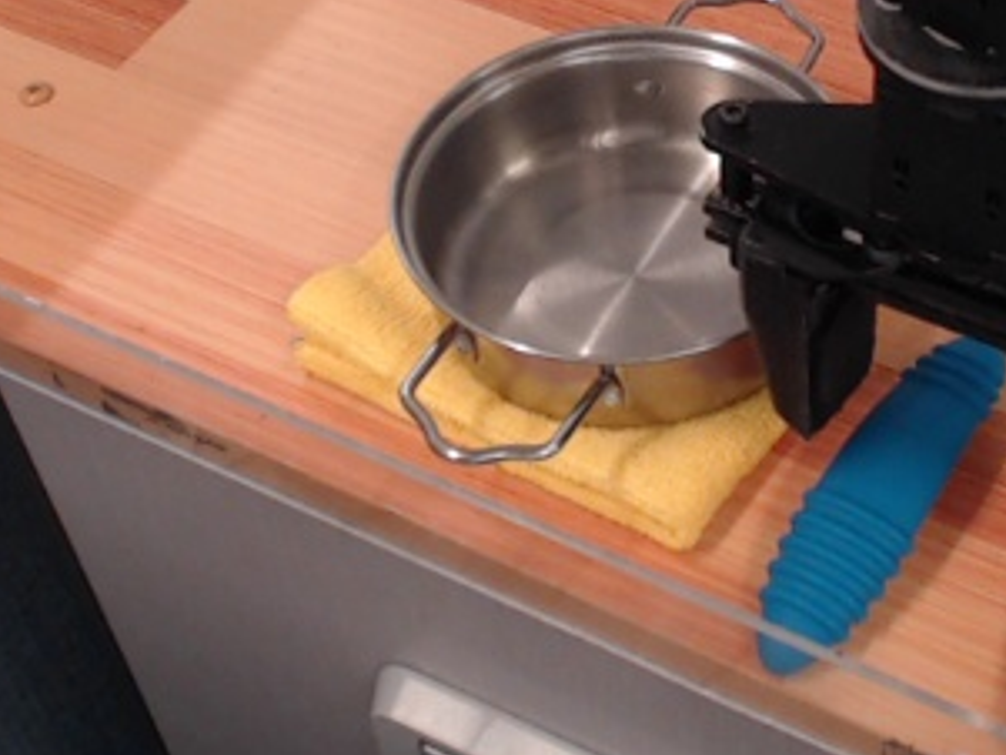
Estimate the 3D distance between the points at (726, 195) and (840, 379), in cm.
4.8
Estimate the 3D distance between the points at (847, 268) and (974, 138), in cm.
5.5
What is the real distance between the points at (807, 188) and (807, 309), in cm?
2.5
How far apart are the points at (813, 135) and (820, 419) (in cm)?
6.3
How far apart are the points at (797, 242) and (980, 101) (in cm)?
6.8
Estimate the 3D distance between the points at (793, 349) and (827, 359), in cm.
1.3
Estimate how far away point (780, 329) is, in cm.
37.1
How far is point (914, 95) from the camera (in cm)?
30.7
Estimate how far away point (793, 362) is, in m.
0.376
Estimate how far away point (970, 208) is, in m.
0.330
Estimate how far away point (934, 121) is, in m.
0.322
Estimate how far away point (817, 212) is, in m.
0.364
